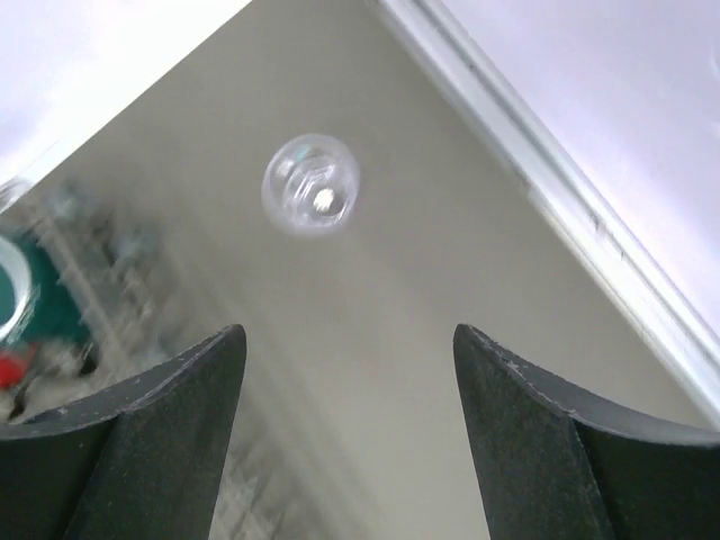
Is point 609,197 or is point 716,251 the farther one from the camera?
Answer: point 609,197
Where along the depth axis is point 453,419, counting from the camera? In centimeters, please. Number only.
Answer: 35.6
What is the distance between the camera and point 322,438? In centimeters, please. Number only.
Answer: 36.3
